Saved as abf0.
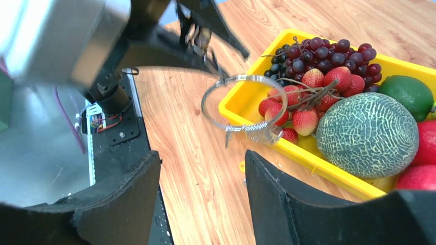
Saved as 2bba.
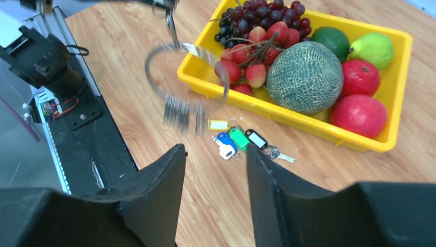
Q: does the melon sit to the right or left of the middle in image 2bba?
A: right
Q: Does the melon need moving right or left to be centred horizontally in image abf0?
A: left
